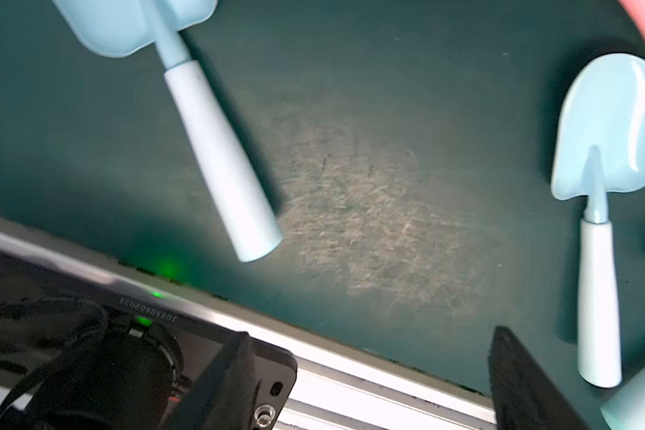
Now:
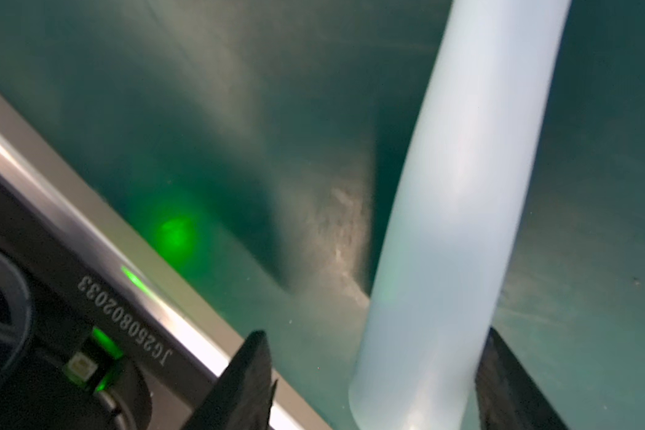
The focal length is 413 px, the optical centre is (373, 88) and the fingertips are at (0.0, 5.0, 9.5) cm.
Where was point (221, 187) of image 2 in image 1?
[176, 240]
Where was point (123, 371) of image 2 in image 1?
[152, 328]
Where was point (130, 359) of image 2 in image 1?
[157, 323]
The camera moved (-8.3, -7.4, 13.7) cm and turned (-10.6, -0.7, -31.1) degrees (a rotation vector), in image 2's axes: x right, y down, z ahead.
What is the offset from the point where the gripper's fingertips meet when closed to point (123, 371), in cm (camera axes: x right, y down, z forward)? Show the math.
In image 1: (152, 328)
Lens distortion: small
With the camera's turn undone = (152, 328) rotated by (10.6, 0.7, 31.1) degrees = (104, 104)
Shift in y = 104 − 371 = -267 px
Pixels from centre = 104 − 88 = 16 px
Depth = (focal length × move down − pixels from centre × move ahead) / shift = (413 × (-7.4) − 16 × 13.7) / (-267) = (-3056.2 − 219.2) / (-267) = -3275.4 / (-267) = 12.3 cm
Right of the camera ≈ -7.5 cm
Down from the camera ≈ 7.9 cm
From the fingertips = (right, down, depth) − fingertips = (-7.5, 7.9, 12.3) − (0.0, 5.0, 9.5) = (-7.5, 2.9, 2.8) cm
Between the fingers? no
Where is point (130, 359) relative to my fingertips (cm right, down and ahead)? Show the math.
In image 1: (157, 323)
Lens distortion: small
With the camera's turn undone = (157, 323) rotated by (10.6, 0.7, 31.1) degrees = (110, 102)
Shift in y = 102 − 359 = -257 px
Pixels from centre = 102 − 88 = 14 px
Depth = (focal length × move down − pixels from centre × move ahead) / shift = (413 × (-7.4) − 14 × 13.7) / (-257) = (-3056.2 − 191.8) / (-257) = -3248 / (-257) = 12.6 cm
Right of the camera ≈ -7.4 cm
Down from the camera ≈ 7.7 cm
From the fingertips = (right, down, depth) − fingertips = (-7.4, 7.7, 12.6) − (0.0, 5.0, 9.5) = (-7.4, 2.7, 3.1) cm
Between the fingers? no
